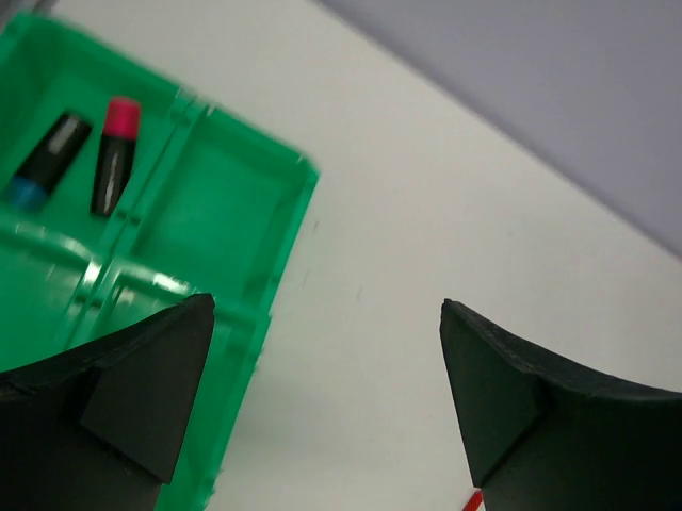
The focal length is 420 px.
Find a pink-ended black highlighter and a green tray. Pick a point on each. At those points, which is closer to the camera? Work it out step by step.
Pink-ended black highlighter: pixel (122, 125), depth ≈ 35.1 cm
Green tray: pixel (207, 217), depth ≈ 39.5 cm
Depths: 35.1 < 39.5
Closer: pink-ended black highlighter
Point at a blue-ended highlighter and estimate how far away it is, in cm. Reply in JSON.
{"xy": [41, 170], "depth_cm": 32.4}
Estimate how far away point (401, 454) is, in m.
0.447
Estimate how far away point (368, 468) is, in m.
0.427
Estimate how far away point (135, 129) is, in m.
0.359
